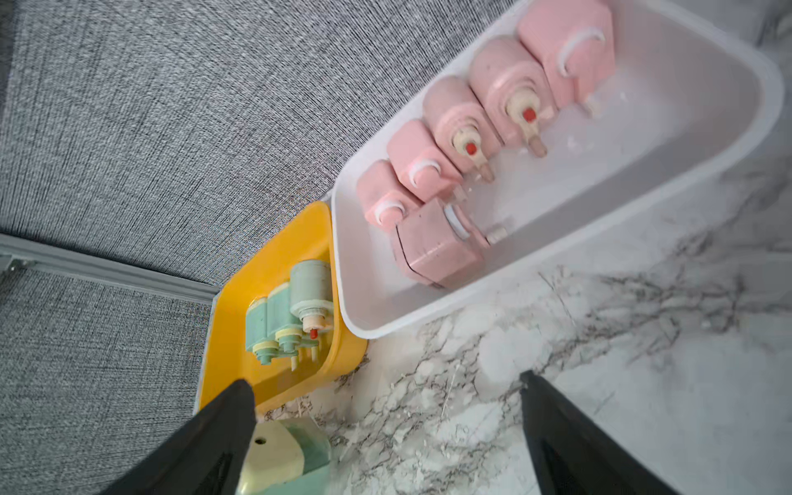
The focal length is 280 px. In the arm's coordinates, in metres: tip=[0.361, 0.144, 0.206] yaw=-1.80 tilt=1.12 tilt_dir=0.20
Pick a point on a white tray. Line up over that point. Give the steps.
White tray: pixel (686, 107)
Where the gripper would land: (546, 401)
Offset right in the picture: about 0.155 m
Offset up in the picture: about 0.197 m
Picture right, in the arm's axes = (cos(yaw), sin(yaw)) = (cos(-1.80), sin(-1.80)) = (-0.227, -0.974)
Picture up, in the arm's axes = (-sin(yaw), cos(yaw)) = (0.974, -0.227)
Move = offset right * picture right + offset up * picture up = 0.155 * (-0.227, -0.974) + 0.197 * (0.974, -0.227) = (0.157, -0.196) m
Goal = tip + move = (0.361, 0.144) + (0.157, -0.196) = (0.518, -0.052) m
Length of the move = sqrt(0.157^2 + (-0.196)^2) = 0.251 m
Already lined up (within 0.02 m)? 0.251 >= 0.02, so no
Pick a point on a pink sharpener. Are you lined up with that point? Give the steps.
Pink sharpener: pixel (466, 136)
Where the gripper would land: (546, 401)
Offset right in the picture: about 0.000 m
Offset up in the picture: about 0.216 m
Picture right, in the arm's axes = (cos(yaw), sin(yaw)) = (cos(-1.80), sin(-1.80)) = (-0.227, -0.974)
Picture up, in the arm's axes = (-sin(yaw), cos(yaw)) = (0.974, -0.227)
Move = offset right * picture right + offset up * picture up = 0.000 * (-0.227, -0.974) + 0.216 * (0.974, -0.227) = (0.210, -0.049) m
Goal = tip + move = (0.361, 0.144) + (0.210, -0.049) = (0.571, 0.095) m
Length of the move = sqrt(0.210^2 + (-0.049)^2) = 0.216 m
Lined up (within 0.02 m)? 0.216 >= 0.02, so no
